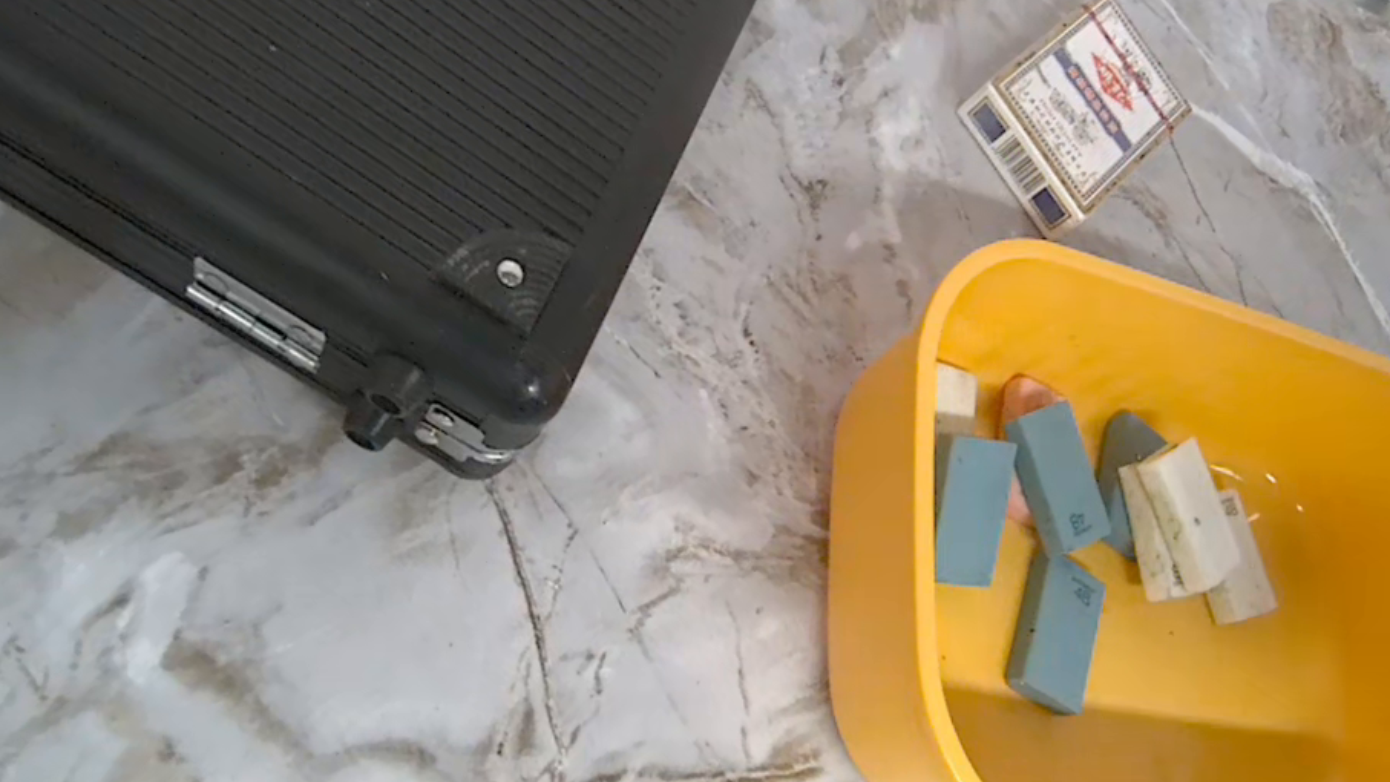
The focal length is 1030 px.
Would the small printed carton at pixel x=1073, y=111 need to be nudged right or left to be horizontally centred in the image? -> Left.
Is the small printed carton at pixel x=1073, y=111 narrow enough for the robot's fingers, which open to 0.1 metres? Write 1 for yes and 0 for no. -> 1
